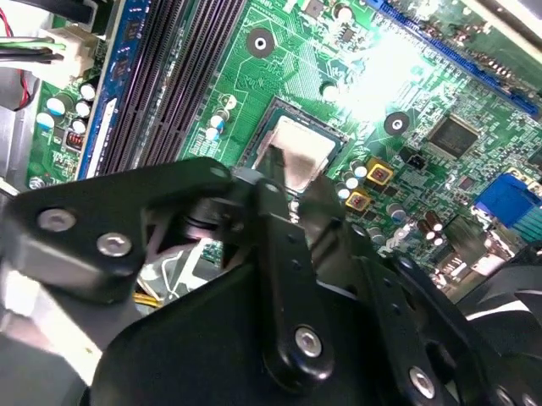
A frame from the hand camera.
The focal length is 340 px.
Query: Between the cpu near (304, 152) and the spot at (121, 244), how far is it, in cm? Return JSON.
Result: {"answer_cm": 11.2}
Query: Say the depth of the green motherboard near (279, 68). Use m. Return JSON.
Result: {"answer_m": 0.149}
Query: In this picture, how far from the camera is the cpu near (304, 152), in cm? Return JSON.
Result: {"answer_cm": 16.6}
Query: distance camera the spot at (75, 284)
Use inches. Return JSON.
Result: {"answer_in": 2.5}
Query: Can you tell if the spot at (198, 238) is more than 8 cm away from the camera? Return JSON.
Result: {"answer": true}
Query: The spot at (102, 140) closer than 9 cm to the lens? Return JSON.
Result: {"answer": false}
